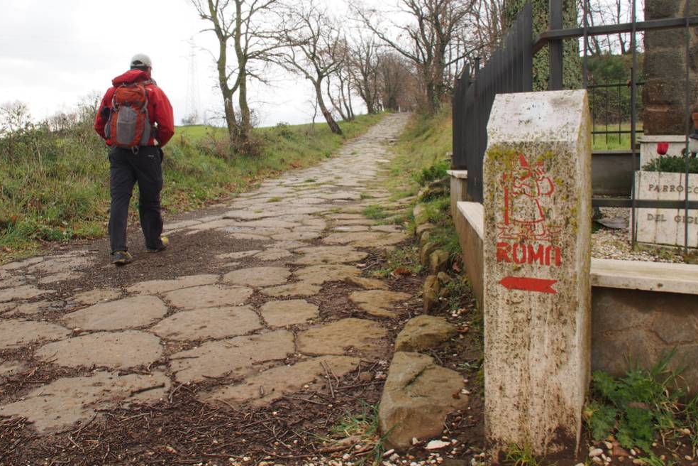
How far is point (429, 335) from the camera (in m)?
2.898
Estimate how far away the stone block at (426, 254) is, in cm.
458.4
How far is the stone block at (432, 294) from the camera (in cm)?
345.7
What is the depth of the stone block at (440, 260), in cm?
412.9
